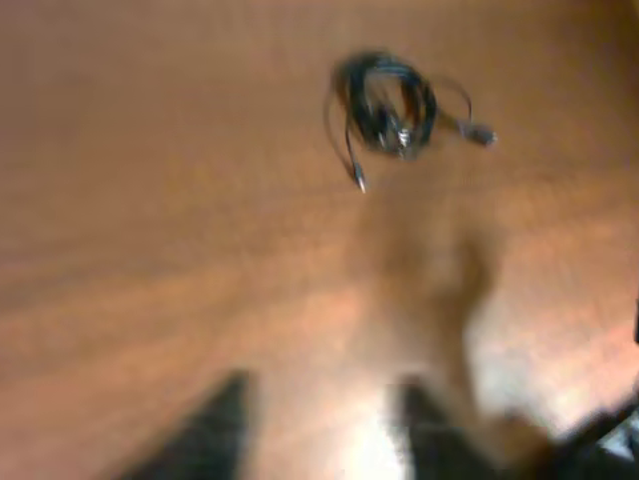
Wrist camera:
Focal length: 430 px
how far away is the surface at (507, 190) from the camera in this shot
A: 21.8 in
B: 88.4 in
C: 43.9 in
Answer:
A: 21.8 in
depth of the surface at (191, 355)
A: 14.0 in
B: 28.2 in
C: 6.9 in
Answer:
A: 14.0 in
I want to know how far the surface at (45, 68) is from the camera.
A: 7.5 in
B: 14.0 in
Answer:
B: 14.0 in
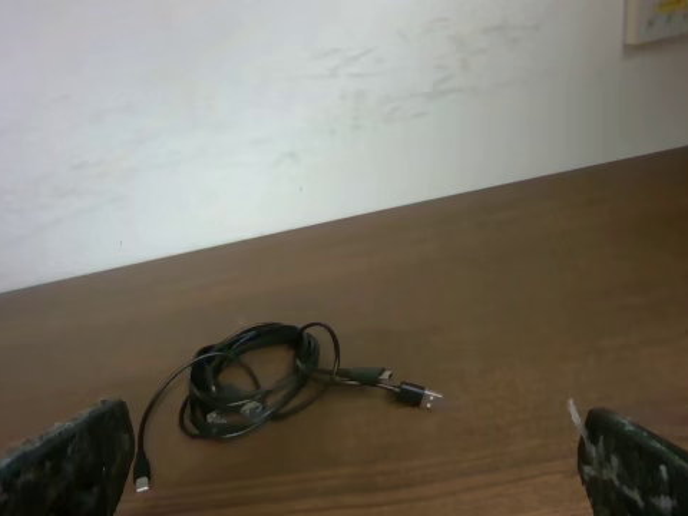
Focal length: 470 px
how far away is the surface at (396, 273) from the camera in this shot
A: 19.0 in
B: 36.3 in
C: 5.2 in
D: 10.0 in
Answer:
A: 19.0 in
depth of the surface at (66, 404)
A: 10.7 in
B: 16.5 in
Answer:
B: 16.5 in
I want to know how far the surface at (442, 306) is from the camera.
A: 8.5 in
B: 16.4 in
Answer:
B: 16.4 in
